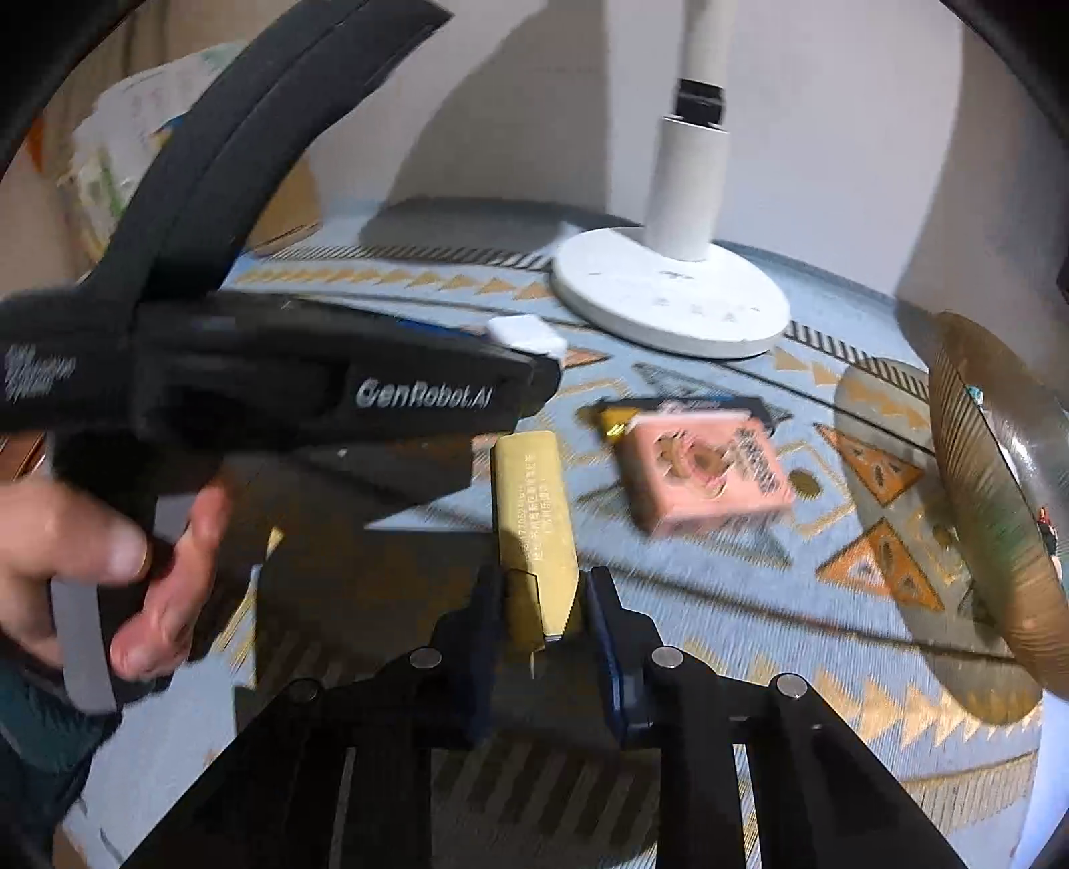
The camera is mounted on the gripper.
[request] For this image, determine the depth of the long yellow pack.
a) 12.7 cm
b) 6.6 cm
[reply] a
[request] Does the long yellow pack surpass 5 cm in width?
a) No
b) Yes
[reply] a
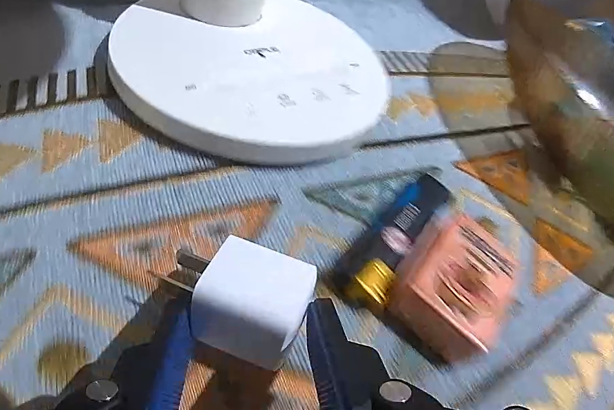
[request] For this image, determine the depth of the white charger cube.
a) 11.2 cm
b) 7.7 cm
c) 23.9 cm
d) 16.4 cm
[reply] a
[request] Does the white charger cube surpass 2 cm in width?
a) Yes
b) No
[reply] a
